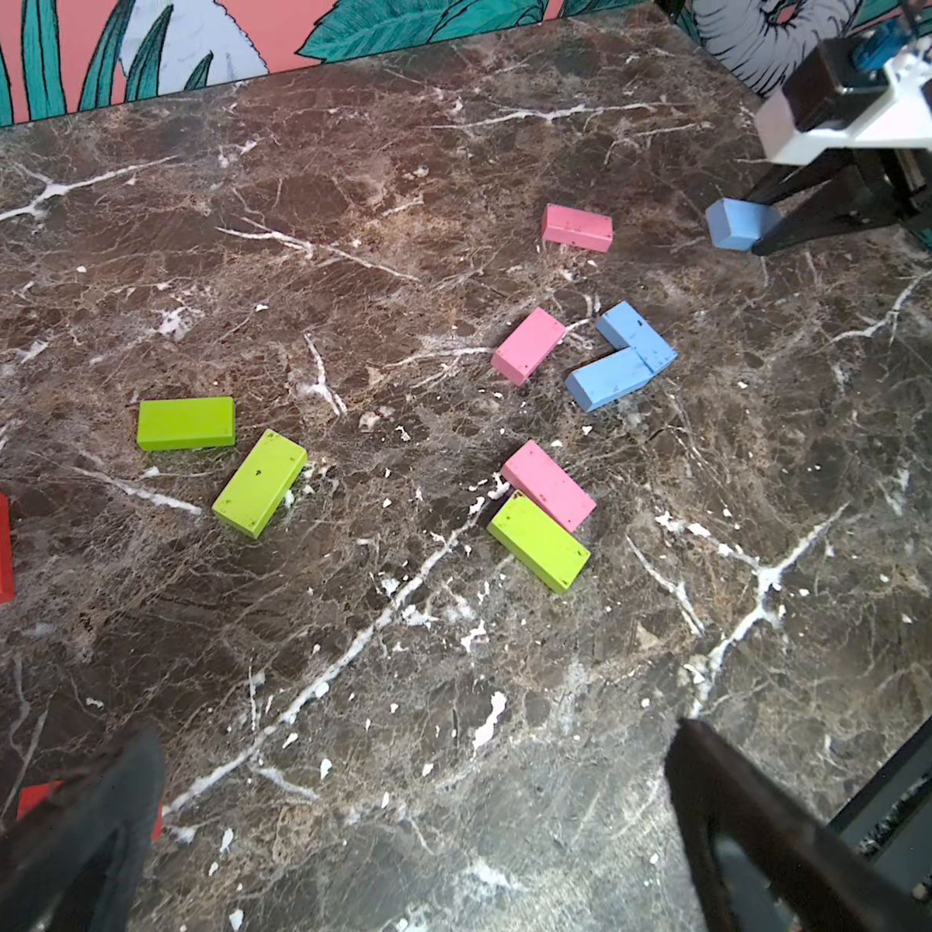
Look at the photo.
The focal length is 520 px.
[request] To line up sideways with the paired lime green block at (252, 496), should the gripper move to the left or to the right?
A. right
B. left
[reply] B
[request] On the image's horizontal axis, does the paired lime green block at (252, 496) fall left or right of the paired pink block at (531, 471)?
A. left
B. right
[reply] A
